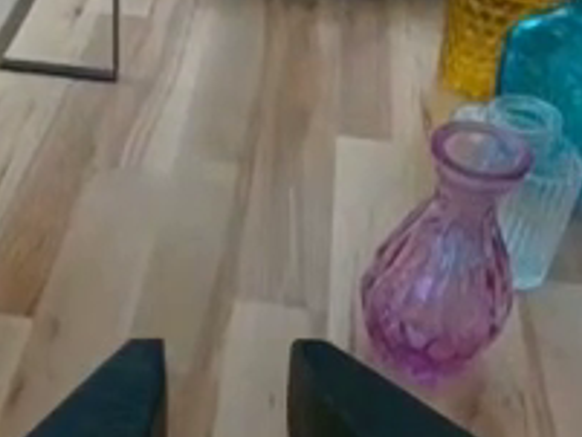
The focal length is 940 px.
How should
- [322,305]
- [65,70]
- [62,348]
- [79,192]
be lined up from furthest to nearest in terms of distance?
[65,70] > [79,192] > [322,305] > [62,348]

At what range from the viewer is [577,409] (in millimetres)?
420

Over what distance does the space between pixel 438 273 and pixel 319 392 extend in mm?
304

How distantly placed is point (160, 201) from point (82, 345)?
109 mm

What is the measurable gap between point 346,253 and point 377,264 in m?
0.068

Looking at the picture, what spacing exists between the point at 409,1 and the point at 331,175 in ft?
0.734

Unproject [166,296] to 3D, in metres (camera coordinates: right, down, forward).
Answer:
(-0.060, 0.037, 0.439)

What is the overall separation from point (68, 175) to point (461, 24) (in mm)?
258

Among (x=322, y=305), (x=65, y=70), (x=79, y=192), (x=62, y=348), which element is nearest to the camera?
(x=62, y=348)

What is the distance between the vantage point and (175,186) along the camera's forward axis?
502 millimetres

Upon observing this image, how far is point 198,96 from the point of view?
1.879ft

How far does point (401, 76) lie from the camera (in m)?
0.616

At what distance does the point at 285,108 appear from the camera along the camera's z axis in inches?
22.51

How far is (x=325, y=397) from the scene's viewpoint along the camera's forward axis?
3.48 inches

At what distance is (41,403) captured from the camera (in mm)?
381

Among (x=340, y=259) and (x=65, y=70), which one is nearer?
(x=340, y=259)

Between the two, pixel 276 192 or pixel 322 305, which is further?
pixel 276 192

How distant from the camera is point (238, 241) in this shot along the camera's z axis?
47.5 cm

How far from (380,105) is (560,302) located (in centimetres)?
17.5

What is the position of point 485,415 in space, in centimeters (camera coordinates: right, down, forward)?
(7.9, 8.3, 41.0)

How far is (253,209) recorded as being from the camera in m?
0.495

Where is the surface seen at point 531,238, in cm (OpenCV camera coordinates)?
(10.8, 0.9, 45.3)

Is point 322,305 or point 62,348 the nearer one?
point 62,348
